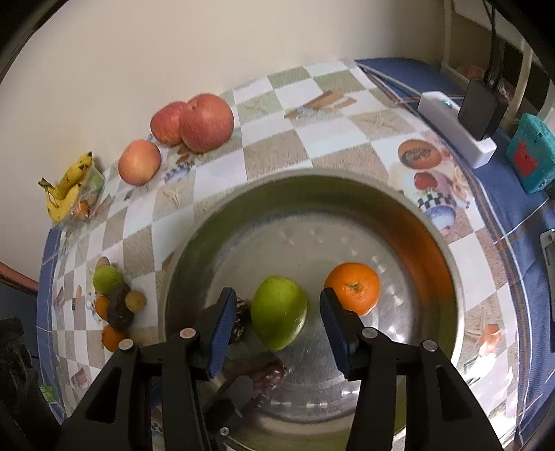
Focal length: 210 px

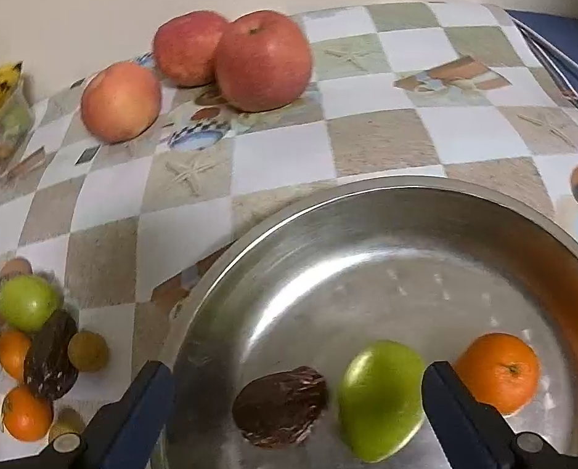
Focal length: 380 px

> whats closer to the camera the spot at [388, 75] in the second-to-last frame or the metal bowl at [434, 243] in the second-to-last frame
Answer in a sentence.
Pretty sure it's the metal bowl at [434, 243] in the second-to-last frame.
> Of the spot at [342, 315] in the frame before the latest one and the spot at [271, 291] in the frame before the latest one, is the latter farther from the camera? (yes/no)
Yes.
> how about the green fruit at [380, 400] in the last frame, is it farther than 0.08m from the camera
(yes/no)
Yes.
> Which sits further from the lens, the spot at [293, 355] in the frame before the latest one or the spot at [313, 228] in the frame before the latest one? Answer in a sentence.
The spot at [313, 228] in the frame before the latest one is further away.
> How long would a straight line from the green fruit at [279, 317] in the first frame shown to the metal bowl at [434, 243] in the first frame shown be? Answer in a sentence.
It comes to 0.115m.
